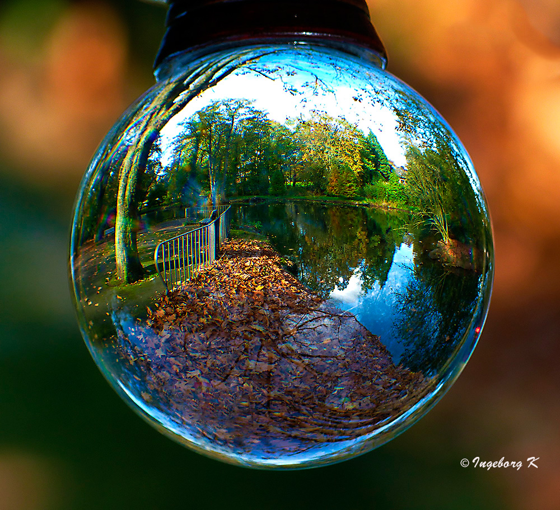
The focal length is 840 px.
**the depth at the glass sphere located at (281, 255) in cm?**
15.3 centimeters

**The glass sphere located at (281, 255) from point (142, 215), distance in cm?**
2.6 centimeters

**Estimate the camera's range to point (393, 113). Answer in cm.**
15.5 centimeters

**Distance of point (142, 215) from the lens in cm?**
15.2 centimeters

**What's the depth to point (102, 209) in cm?**
16.0 centimeters

**the depth at point (115, 225) in cm?**
15.6 centimeters

